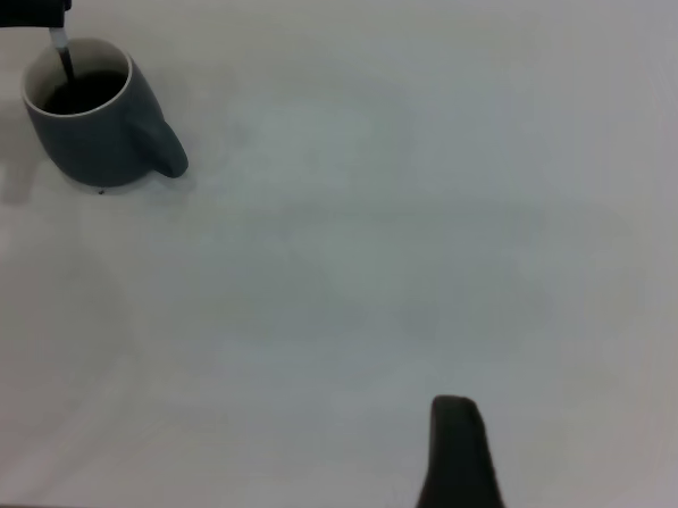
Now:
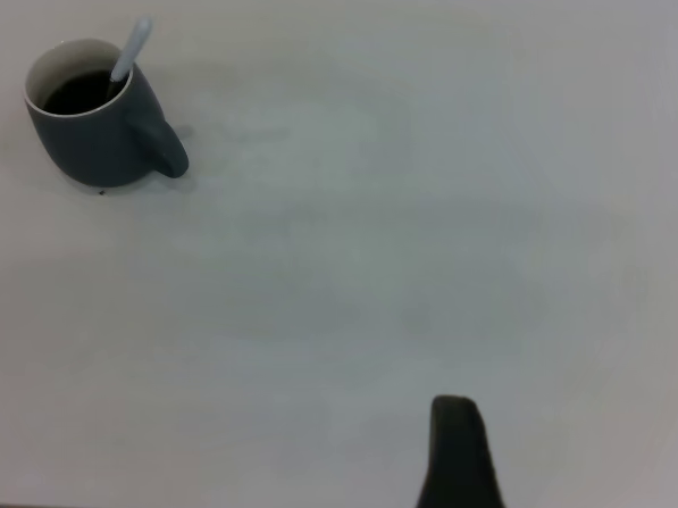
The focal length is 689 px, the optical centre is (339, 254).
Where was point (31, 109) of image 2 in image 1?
[30, 109]
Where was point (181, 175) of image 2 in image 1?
[180, 175]
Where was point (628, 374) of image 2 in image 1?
[627, 374]
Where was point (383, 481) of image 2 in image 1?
[382, 480]
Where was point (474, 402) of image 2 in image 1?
[474, 403]
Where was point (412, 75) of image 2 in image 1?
[412, 75]
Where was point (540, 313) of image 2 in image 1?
[539, 312]
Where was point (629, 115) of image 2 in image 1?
[628, 115]
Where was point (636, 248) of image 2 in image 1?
[635, 247]
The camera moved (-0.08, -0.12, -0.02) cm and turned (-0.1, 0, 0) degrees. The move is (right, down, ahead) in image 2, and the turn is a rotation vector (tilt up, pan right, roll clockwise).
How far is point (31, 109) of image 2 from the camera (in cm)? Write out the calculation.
Same point in image 1: (30, 109)
Lens distortion: small
Corrected for the turn = (30, 109) rotated by (0.1, 0, 0) degrees = (30, 108)
Parallax in x = 30 - 31 = -1 px, too small to triangulate
Depth by eye ≈ 50.8 cm
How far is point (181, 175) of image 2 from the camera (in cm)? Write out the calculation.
Same point in image 1: (180, 175)
Lens distortion: small
Corrected for the turn = (180, 175) rotated by (0.1, 0, 0) degrees = (180, 174)
Parallax in x = 180 - 181 = -1 px, too small to triangulate
Depth by eye ≈ 57.4 cm
